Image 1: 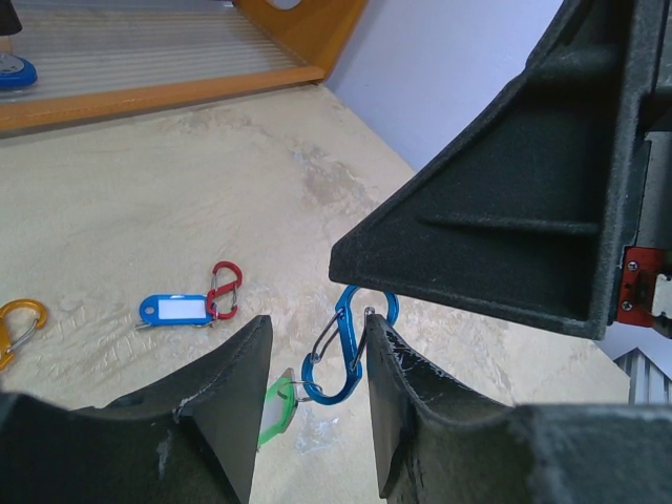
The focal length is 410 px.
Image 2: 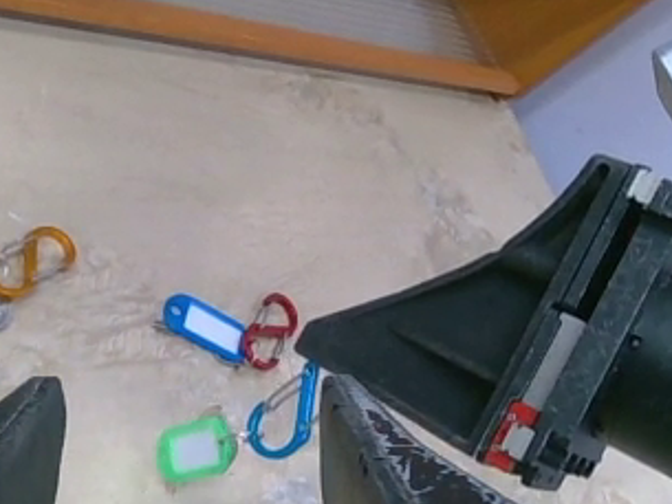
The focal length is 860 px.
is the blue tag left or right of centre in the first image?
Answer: left
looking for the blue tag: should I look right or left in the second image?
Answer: left
